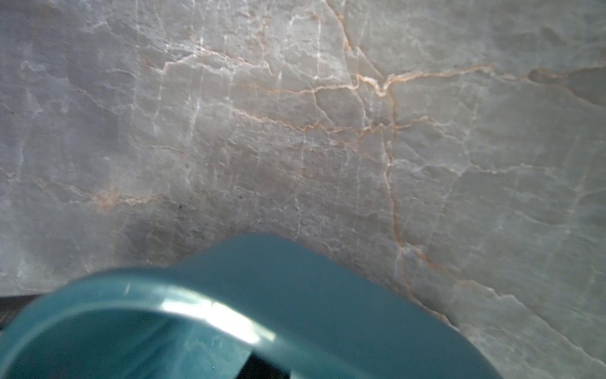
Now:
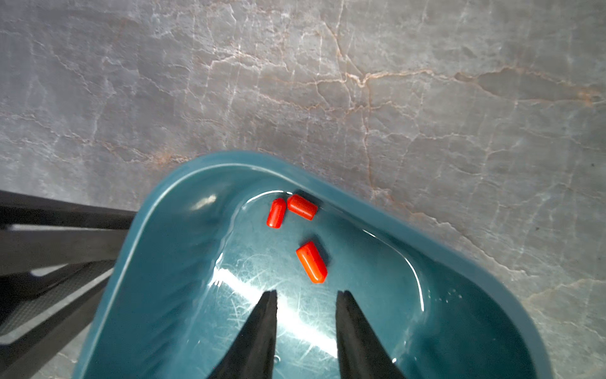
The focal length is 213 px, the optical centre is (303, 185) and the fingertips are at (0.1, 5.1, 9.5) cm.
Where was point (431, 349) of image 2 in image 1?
out of view
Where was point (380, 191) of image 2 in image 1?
[410, 248]
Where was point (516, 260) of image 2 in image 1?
out of view
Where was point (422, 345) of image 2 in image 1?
out of view
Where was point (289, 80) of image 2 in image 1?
[274, 87]
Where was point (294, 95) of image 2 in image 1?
[281, 109]
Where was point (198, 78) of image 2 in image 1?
[147, 88]
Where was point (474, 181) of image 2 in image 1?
[556, 236]
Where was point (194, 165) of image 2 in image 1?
[73, 298]
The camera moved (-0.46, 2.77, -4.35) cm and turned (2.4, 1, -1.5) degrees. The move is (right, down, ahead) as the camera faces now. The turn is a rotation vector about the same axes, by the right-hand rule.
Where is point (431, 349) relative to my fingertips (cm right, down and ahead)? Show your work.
Same point in image 1: out of view, so can't triangulate
Depth ≈ 12.3 cm
Right of the camera ≈ 7.4 cm
Down from the camera ≈ 8.9 cm
From the fingertips = (right, down, depth) - fingertips = (7.4, 8.9, 12.3) - (0.1, 5.1, 9.5) = (7.3, 3.8, 2.8) cm
Between the fingers? no
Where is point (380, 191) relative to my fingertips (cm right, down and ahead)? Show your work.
Same point in image 1: (410, 248)
Lens distortion: small
With the camera's turn undone = (410, 248) rotated by (-2.4, -1, 1.5) degrees = (405, 260)
Disparity in y = 260 - 191 = 69 px
Pixels from centre = 260 - 185 = 75 px
Depth = (focal length * move down - pixels from centre * move ahead) / disparity = (213 * 2.77 - 75 * (-4.35)) / 69 = (590.01 - (-326.25)) / 69 = 916.26 / 69 = 13.3 cm
Right of the camera = (x - centre x) * depth / focal length = (380 - 303) * 13.3 / 213 = 4.8 cm
Down from the camera = (y - centre y) * depth / focal length = (191 - 185) * 13.3 / 213 = 0.4 cm
From the fingertips = (right, down, depth) - fingertips = (4.8, 0.4, 13.3) - (0.1, 5.1, 9.5) = (4.7, -4.7, 3.8) cm
Between the fingers? no
